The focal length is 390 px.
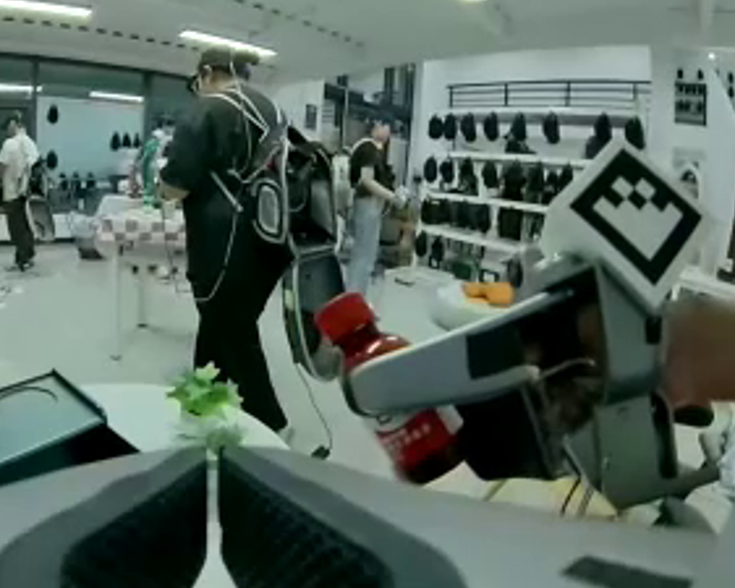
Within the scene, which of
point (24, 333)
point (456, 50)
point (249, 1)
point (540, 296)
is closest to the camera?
point (540, 296)

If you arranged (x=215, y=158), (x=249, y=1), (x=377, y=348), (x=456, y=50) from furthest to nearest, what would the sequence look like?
(x=456, y=50) > (x=249, y=1) > (x=215, y=158) > (x=377, y=348)

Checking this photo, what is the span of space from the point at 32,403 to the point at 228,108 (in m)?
1.036

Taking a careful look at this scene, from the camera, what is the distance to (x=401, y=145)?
16.599 feet

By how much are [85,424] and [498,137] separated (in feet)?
12.387

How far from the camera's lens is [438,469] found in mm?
206

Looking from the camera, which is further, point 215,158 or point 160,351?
point 160,351

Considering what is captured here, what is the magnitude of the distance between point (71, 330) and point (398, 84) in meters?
4.838

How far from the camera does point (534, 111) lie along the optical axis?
3.279m

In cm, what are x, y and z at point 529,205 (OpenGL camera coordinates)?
(137.5, 70.3, -339.7)

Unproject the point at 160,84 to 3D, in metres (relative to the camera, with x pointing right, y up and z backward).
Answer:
(-2.258, 2.496, -3.758)

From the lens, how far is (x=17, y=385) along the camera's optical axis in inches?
14.49

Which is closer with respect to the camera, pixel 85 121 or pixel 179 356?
pixel 179 356

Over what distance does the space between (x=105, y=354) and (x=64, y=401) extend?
1745 mm

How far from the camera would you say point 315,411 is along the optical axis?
1893 millimetres

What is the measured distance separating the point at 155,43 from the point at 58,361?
3.966m

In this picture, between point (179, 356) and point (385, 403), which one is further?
point (179, 356)

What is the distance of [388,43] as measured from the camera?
442.2 cm

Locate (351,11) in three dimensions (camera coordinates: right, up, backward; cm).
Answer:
(4.0, 285.1, -356.3)

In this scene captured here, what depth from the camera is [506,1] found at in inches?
121.01

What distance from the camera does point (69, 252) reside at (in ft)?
11.004

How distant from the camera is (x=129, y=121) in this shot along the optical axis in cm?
362.2

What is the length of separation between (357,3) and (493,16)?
1292mm
